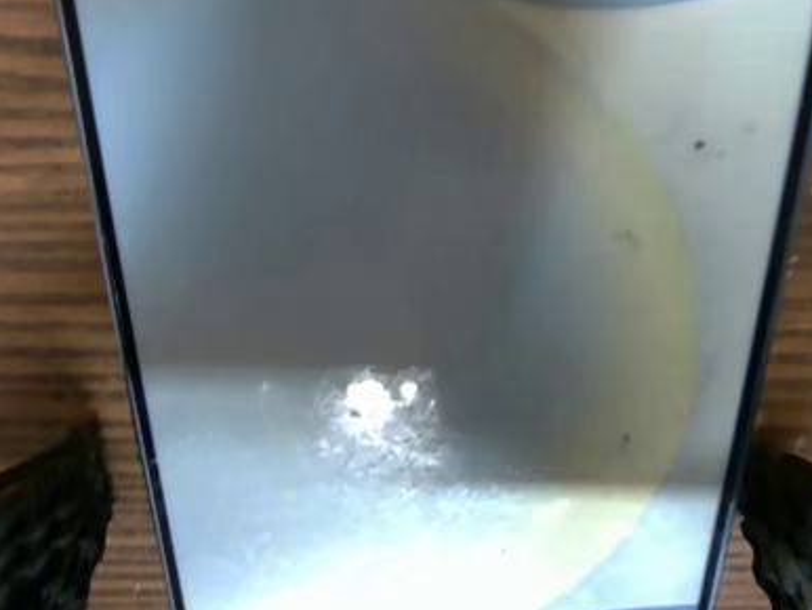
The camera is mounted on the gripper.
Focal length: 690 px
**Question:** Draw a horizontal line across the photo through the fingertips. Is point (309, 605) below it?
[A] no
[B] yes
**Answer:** [B] yes

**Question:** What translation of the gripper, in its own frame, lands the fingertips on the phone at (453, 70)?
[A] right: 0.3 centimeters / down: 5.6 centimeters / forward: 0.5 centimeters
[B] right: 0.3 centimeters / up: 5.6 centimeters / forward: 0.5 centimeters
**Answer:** [B] right: 0.3 centimeters / up: 5.6 centimeters / forward: 0.5 centimeters

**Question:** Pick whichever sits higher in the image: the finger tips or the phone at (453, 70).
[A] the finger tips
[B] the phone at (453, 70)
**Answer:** [B] the phone at (453, 70)

